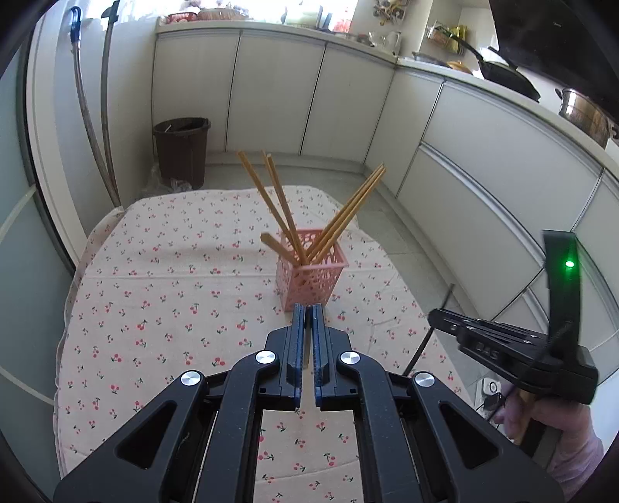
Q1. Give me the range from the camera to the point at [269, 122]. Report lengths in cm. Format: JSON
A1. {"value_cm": 106.8}

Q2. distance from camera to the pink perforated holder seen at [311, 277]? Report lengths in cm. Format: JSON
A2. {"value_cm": 30.4}

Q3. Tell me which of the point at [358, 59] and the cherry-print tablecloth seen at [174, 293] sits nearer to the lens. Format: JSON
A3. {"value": "cherry-print tablecloth seen at [174, 293]"}

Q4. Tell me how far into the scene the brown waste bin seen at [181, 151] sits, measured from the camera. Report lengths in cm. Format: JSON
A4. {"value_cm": 79.1}

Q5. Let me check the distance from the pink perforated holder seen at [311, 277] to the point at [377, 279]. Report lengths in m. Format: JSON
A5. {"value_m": 0.185}

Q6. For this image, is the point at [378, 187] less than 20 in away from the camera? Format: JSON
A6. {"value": false}

